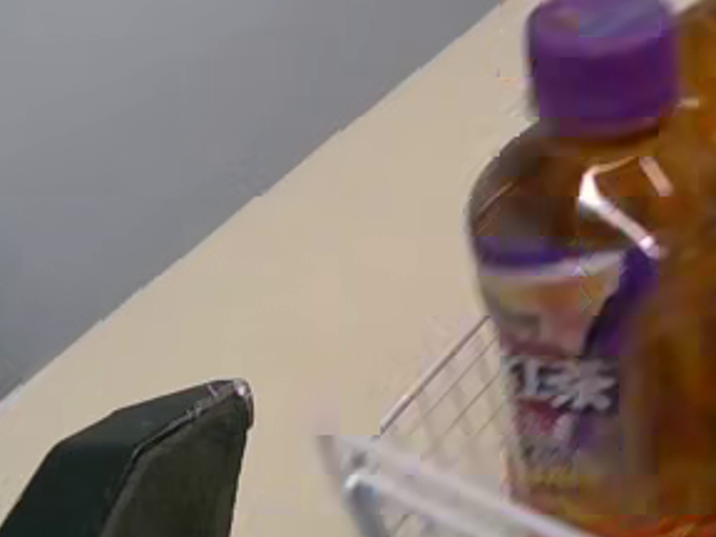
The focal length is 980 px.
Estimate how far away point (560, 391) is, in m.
0.218
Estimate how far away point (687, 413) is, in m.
0.227
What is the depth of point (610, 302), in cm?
20.0
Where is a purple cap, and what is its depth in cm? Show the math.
Location: (602, 43)
Opposite edges: (530, 62), (677, 62)
Apparent size = 677 - 530 = 147 px
Physical size ≈ 2.9 cm
Depth = focal length × physical size / apparent size = 980 × 2.9 / 147 = 19.3 cm
